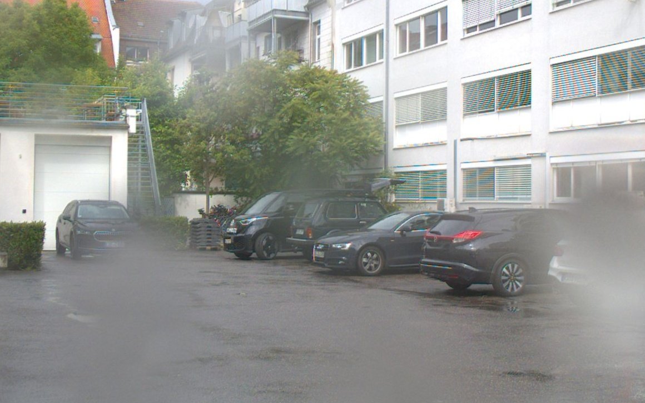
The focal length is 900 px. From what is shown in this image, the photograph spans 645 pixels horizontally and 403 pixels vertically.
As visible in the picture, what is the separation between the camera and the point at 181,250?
2835 centimetres

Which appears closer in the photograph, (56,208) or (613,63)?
(613,63)

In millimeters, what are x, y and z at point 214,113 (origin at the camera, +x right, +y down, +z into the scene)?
(-4415, -3421, 36511)

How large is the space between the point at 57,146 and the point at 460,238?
18.2 m

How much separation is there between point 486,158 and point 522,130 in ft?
6.82

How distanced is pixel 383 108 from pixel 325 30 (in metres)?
7.16

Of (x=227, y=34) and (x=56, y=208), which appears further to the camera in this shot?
(x=227, y=34)

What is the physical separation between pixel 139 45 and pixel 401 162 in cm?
4025

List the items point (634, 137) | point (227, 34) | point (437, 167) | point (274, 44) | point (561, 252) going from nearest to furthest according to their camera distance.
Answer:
point (561, 252)
point (634, 137)
point (437, 167)
point (274, 44)
point (227, 34)

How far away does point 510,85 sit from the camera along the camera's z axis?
31.8m

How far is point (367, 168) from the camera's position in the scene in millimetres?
41343

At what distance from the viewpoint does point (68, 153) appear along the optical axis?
2966 cm

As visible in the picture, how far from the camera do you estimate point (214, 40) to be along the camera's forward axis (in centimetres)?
5968

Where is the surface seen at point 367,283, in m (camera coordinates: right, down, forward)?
(0.91, 1.57, 18.09)

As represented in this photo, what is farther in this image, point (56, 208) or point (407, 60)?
point (407, 60)

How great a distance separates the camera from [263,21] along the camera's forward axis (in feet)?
154

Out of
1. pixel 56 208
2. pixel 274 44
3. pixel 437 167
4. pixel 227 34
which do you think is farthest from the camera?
pixel 227 34

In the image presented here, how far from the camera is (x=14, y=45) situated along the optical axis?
5562cm

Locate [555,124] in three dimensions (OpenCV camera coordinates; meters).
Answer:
(7.62, -2.42, 29.48)

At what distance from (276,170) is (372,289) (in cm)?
2315

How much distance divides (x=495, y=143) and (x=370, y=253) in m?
13.9

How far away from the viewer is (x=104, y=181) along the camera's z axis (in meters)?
30.0

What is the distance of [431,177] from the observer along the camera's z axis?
119ft
